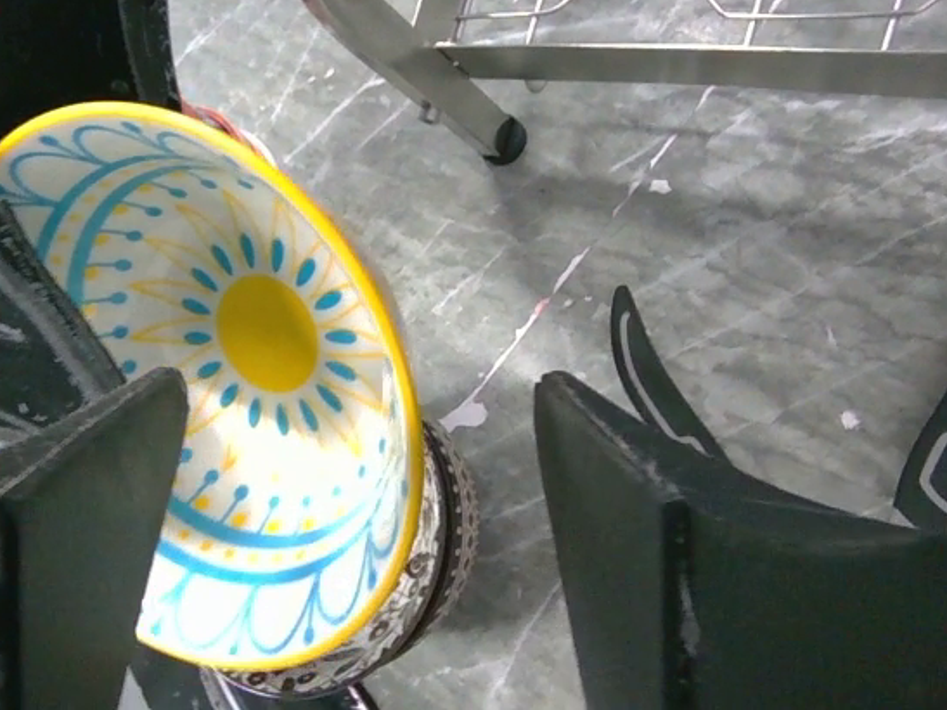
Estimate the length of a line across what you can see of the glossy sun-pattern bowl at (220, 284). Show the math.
Actual span ≈ 10.9 cm
Edge pixels: (142, 107), (325, 651)
Span in the image = √((325 - 142)² + (651 - 107)²) = 574 px
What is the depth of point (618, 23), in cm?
33.3
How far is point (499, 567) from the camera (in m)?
0.316
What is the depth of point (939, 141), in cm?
25.6
